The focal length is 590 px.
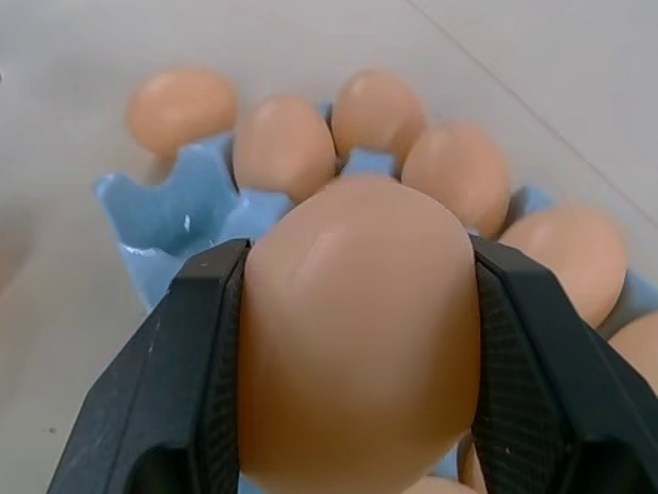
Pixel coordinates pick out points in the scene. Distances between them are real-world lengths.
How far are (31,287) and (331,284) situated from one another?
18.6cm

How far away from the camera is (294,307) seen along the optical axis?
7.9cm

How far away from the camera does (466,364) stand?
0.082 meters

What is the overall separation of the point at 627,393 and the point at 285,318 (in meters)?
0.041

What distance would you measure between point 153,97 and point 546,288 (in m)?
0.215

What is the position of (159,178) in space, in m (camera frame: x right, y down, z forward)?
(-0.077, -0.031, 0.263)

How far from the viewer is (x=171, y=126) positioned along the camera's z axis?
253 millimetres

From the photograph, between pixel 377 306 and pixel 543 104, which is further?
pixel 543 104

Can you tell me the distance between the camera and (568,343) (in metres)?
0.067

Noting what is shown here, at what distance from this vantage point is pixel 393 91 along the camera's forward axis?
24.5 centimetres

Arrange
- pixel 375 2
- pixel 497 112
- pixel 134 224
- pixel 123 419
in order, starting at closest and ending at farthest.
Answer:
pixel 123 419, pixel 134 224, pixel 497 112, pixel 375 2

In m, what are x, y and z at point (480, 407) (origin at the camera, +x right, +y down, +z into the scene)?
(0.021, 0.022, 0.083)

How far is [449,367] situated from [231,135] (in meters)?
0.178

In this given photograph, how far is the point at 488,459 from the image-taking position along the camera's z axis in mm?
82

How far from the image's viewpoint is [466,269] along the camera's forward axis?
3.34 inches

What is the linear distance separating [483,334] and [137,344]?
0.046 meters

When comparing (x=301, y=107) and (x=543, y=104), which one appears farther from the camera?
(x=543, y=104)

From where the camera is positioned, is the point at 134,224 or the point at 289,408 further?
the point at 134,224

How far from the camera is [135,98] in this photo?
9.95 inches

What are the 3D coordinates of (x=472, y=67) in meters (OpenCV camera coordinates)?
(0.084, -0.105, 0.339)

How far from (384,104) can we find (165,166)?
0.105 m

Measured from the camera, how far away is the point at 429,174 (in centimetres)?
21.5

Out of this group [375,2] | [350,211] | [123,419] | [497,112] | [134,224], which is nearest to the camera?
[123,419]
